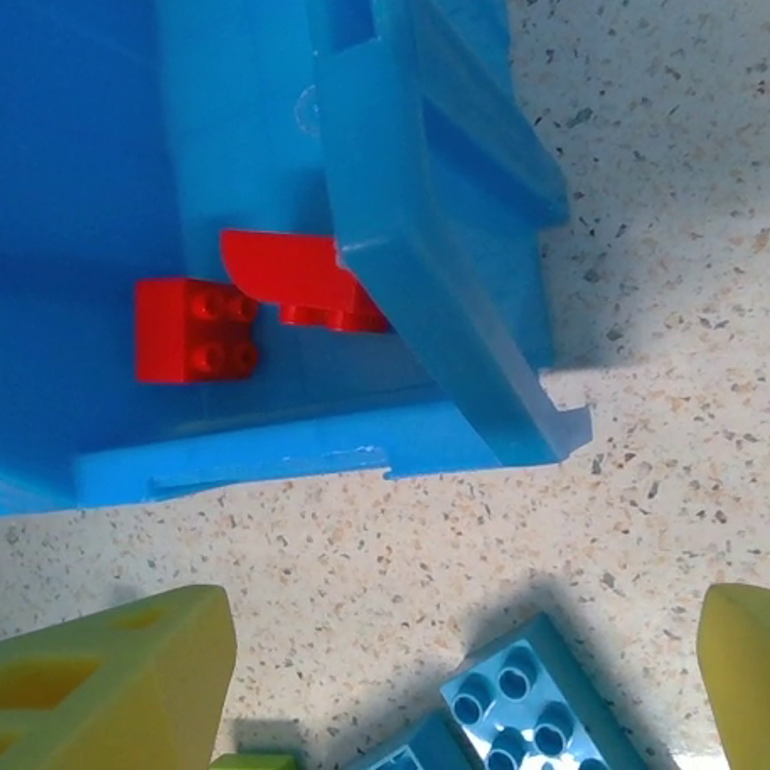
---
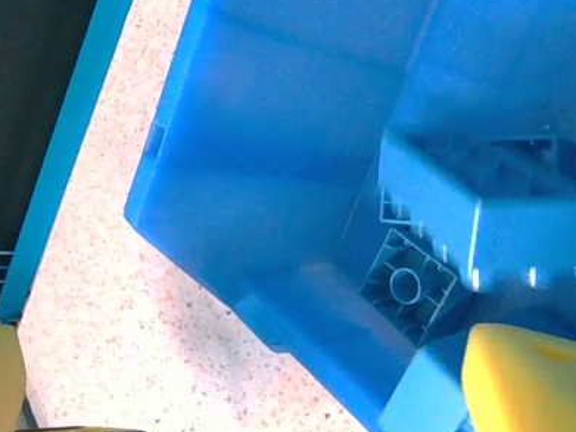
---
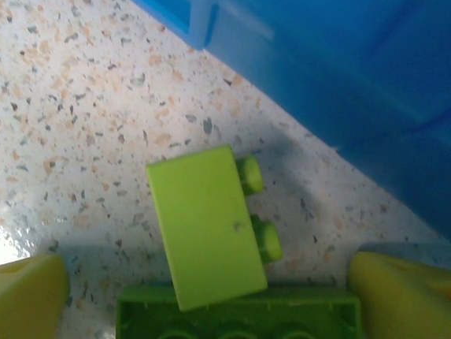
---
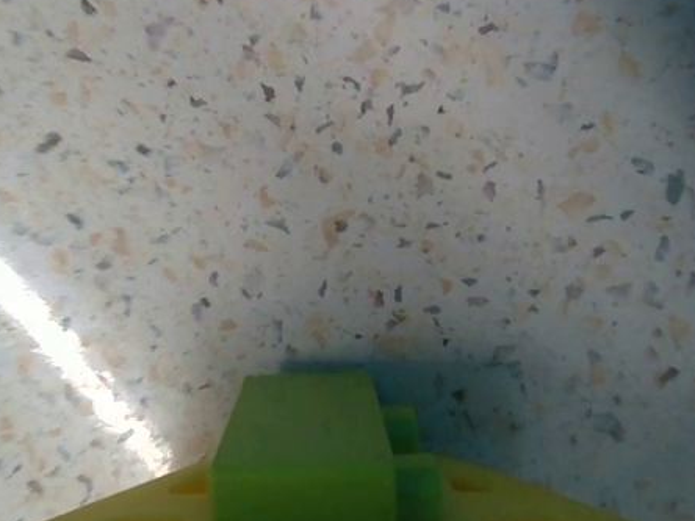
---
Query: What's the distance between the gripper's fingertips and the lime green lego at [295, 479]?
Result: 1.2 inches
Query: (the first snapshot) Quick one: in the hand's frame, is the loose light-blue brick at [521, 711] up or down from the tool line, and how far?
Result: 3.3 inches down
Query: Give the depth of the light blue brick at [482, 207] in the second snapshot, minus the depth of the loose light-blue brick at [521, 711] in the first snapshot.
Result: -1.4 inches
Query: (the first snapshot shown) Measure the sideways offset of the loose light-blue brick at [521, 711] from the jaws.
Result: 0.6 inches to the right
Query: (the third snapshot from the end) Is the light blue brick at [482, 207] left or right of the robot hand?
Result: Right
